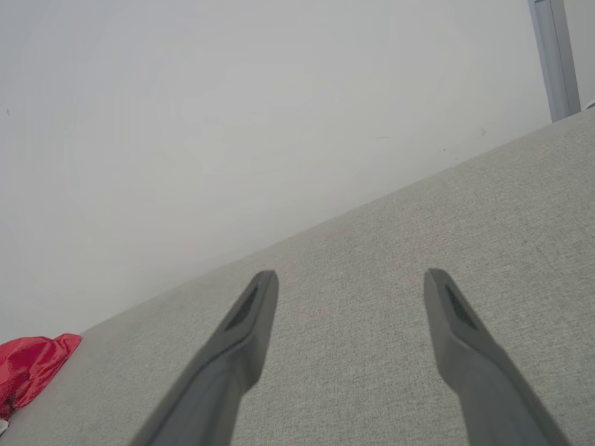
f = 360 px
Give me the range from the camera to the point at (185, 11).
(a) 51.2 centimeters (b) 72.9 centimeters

a

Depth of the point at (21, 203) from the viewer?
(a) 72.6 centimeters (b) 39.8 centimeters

a

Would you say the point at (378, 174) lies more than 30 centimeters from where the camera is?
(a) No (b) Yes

b

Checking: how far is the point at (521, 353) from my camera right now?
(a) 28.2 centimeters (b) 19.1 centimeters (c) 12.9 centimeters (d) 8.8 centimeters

b

